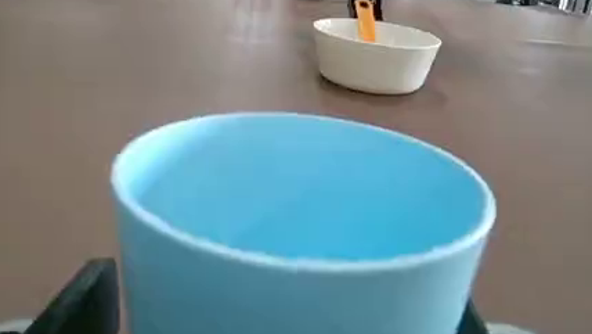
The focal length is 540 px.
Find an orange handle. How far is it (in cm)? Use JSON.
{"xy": [363, 4], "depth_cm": 56.5}
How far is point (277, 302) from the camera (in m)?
0.076
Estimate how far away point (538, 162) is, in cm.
35.9
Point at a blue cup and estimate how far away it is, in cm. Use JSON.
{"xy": [302, 250], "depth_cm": 14.1}
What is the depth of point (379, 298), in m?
0.077
